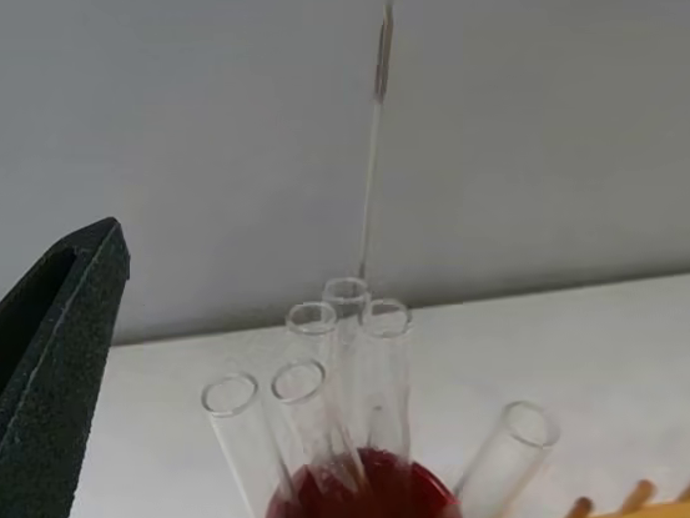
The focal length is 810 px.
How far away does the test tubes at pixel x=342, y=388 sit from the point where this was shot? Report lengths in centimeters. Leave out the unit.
29.4
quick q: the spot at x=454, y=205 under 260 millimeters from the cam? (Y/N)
N.
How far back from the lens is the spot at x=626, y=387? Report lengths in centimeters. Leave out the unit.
47.0
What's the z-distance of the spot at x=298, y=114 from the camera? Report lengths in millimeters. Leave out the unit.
384
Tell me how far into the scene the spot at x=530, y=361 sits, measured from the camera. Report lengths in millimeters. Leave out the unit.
480
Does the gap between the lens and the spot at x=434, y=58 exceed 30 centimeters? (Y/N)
Y.
